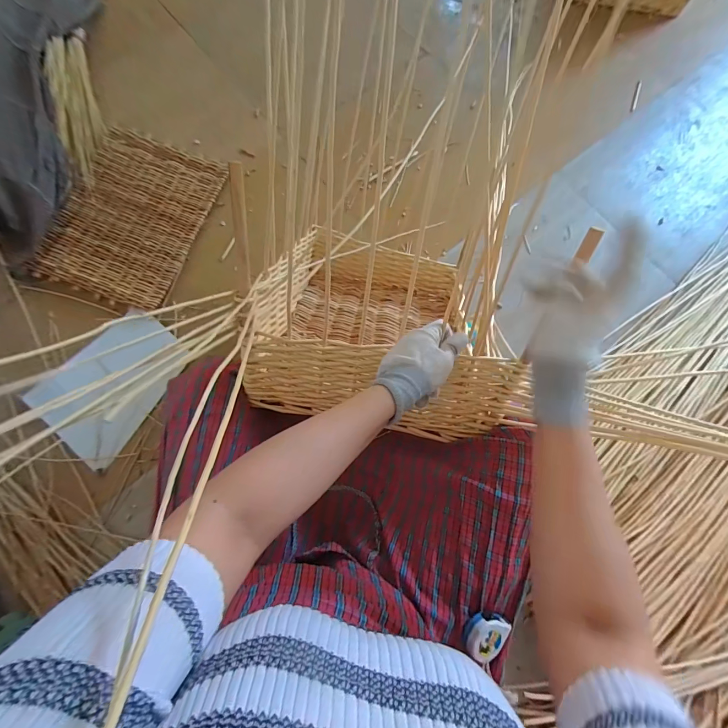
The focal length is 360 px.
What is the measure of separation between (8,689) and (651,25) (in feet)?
6.80

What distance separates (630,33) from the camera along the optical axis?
126.9 centimetres

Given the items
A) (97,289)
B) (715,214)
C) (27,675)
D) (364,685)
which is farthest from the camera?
(715,214)

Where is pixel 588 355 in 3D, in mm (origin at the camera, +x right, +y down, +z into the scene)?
(227, -9, 364)

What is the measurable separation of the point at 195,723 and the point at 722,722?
40.05 inches

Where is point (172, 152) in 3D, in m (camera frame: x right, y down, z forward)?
(-0.548, -0.603, 1.029)

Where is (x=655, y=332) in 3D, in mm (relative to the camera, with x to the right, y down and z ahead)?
(783, -84, 970)

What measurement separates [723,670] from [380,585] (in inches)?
30.56

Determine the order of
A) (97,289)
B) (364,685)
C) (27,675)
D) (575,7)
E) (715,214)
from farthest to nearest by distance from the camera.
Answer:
1. (575,7)
2. (715,214)
3. (97,289)
4. (364,685)
5. (27,675)

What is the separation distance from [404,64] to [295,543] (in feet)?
4.14

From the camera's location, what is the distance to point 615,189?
3.491 ft

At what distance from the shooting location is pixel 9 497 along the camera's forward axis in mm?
791

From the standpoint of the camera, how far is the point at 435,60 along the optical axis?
1174 mm

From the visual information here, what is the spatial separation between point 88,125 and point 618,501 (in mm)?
1702

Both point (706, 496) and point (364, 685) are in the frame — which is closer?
point (364, 685)

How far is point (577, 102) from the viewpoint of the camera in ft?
3.77

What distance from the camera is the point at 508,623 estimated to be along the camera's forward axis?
1.473 feet

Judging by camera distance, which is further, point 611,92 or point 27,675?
point 611,92

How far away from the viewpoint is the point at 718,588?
28.56 inches

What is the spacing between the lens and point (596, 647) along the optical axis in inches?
11.51

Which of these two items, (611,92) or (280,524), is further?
(611,92)

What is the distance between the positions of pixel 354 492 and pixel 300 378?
21.4 centimetres

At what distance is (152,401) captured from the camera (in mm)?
861
